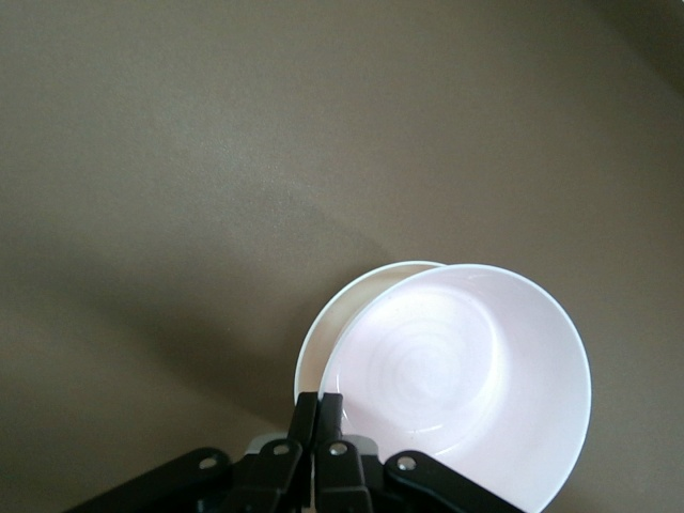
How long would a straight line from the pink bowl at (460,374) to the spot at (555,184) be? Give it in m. 0.144 m.
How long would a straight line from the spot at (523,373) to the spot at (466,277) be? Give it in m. 0.056 m.
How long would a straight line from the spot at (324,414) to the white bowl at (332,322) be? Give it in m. 0.079 m.
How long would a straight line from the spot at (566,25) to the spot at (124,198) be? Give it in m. 0.285 m.
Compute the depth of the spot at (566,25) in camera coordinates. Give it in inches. 10.3 in.
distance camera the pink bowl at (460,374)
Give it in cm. 20.7 cm.
